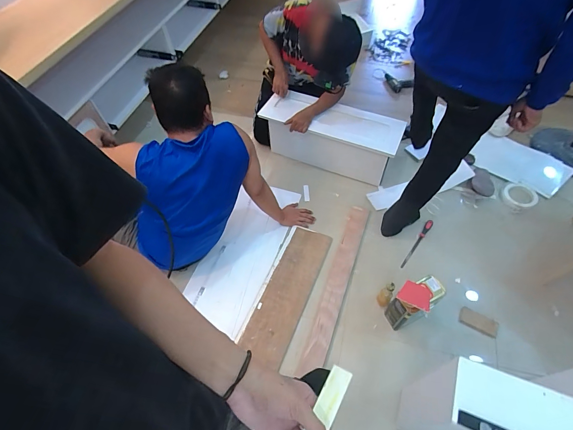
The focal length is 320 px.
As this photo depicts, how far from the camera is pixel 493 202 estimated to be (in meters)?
1.550

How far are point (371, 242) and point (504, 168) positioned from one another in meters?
0.886

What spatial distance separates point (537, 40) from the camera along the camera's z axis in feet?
2.380

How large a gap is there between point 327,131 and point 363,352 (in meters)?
1.017

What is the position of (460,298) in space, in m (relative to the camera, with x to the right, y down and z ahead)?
(0.747, 0.355, 1.322)

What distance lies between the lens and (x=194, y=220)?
1173mm

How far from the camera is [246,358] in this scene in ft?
1.231

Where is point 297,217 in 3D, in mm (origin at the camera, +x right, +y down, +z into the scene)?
(58, 9, 1598)

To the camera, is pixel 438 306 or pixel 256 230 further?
pixel 256 230

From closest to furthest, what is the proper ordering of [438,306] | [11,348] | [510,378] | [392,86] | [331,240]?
[11,348]
[510,378]
[438,306]
[331,240]
[392,86]

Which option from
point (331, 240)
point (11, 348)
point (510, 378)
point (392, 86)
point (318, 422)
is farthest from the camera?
point (392, 86)

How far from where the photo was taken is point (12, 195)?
0.683ft

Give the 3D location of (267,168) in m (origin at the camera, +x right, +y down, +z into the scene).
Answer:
(-0.109, -0.282, 1.877)

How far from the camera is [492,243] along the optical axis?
1.451 meters

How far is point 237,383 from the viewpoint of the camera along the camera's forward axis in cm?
36.3

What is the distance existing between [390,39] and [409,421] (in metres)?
2.398

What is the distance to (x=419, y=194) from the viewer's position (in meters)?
1.322

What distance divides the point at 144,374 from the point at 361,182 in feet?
5.046

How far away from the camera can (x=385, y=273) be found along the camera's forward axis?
140.6cm

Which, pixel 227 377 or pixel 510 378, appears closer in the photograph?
pixel 227 377

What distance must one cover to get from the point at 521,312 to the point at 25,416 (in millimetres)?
1612

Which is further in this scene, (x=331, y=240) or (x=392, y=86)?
(x=392, y=86)

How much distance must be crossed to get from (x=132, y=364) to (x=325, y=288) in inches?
45.29
